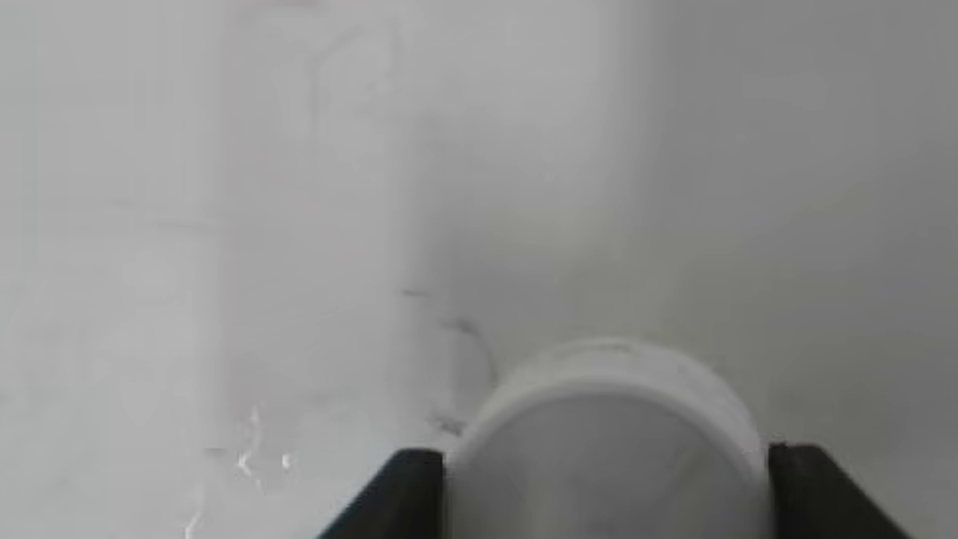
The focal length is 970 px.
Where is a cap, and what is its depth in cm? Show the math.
Position in the image: (609, 514)
Edge pixels: (443, 518), (771, 518)
Size in pixels = 771 - 443 = 328 px
Real size ≈ 3.7 cm
Distance = focal length * real size / size in pixels = 970 * 3.7 / 328 = 10.9 cm
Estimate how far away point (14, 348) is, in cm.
14.0
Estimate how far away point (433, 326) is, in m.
0.134
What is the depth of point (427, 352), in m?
0.135
